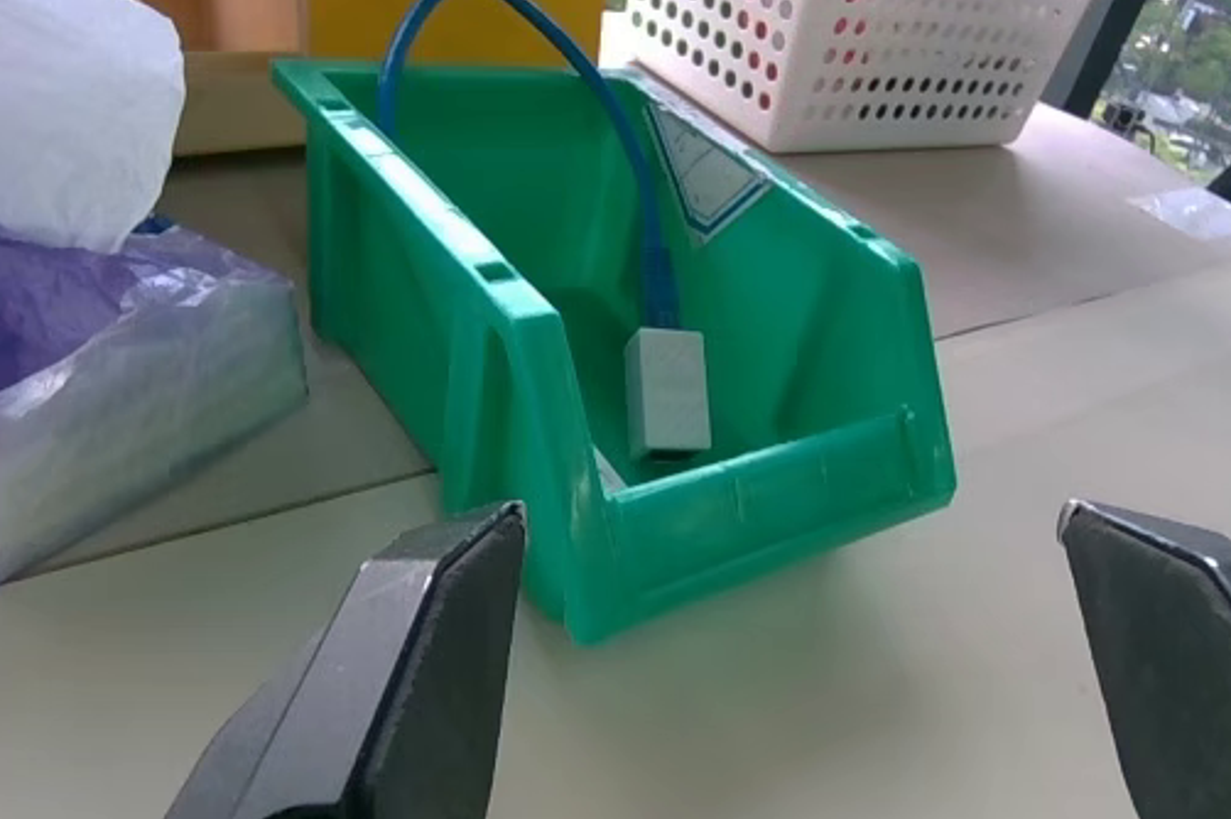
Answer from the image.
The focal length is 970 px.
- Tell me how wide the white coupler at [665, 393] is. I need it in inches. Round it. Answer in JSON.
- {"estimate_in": 1}
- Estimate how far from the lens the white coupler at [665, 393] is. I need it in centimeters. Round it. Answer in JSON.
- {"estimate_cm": 28}
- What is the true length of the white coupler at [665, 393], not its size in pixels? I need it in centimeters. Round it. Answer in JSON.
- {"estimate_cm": 4}
